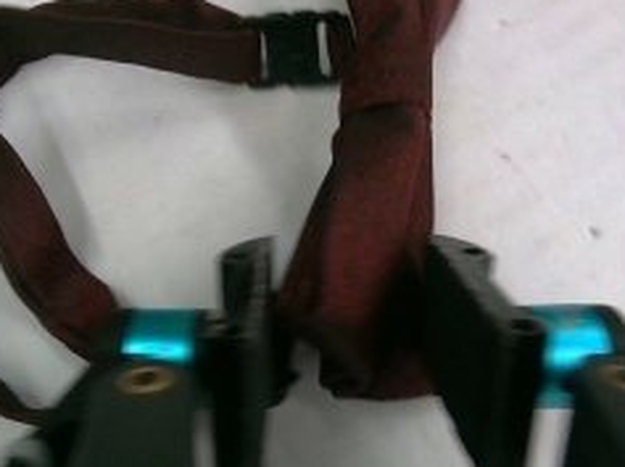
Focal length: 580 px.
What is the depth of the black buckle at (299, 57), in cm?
13.4
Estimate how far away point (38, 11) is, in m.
0.13
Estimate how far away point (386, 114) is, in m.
0.10
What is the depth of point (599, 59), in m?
0.15
